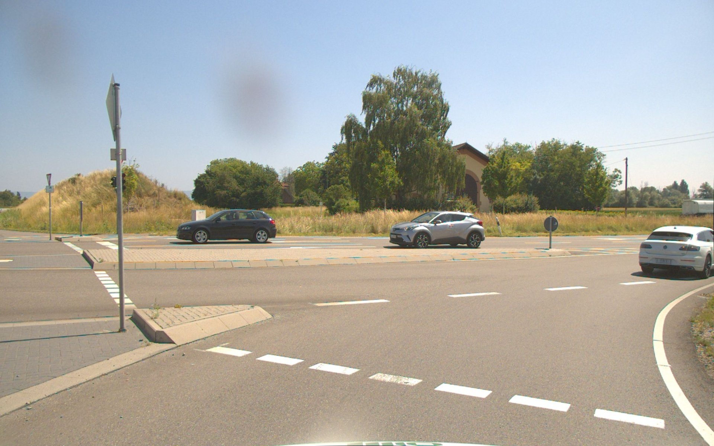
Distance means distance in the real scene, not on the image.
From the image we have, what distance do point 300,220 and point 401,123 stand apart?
24.6 metres

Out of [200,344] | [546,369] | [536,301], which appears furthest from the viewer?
[536,301]

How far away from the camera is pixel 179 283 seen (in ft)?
42.7

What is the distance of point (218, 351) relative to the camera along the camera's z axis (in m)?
6.71

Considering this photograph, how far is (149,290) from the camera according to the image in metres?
11.7

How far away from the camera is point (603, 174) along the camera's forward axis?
4823 cm

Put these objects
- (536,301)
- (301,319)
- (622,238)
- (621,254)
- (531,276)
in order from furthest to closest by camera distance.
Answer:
(622,238) → (621,254) → (531,276) → (536,301) → (301,319)

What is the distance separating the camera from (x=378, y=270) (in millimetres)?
16799

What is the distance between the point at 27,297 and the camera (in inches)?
413

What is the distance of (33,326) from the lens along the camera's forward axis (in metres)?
8.06

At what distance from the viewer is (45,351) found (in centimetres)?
651

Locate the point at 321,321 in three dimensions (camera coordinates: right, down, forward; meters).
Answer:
(-0.60, 1.42, 8.77)

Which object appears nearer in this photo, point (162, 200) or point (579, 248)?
point (579, 248)

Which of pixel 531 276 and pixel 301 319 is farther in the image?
pixel 531 276

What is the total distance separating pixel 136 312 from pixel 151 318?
742 millimetres

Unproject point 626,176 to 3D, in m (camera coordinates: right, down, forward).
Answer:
(27.16, -4.18, 61.86)

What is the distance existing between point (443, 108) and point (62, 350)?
60285 mm

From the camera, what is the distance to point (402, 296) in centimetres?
1180

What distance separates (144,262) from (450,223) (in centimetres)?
1358

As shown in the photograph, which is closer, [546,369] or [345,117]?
[546,369]

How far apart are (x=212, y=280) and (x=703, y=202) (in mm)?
74184

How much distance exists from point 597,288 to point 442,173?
50.5 metres

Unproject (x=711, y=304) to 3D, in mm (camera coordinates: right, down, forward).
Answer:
(6890, 1609, 11863)
